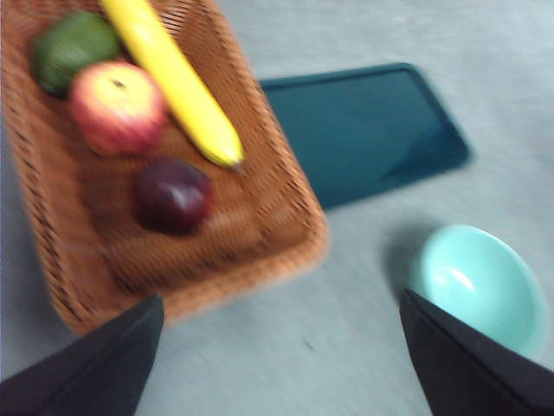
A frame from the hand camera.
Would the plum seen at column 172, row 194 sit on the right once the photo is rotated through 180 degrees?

yes

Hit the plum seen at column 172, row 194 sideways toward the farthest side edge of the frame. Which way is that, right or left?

right

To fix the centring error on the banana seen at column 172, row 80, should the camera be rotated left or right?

left

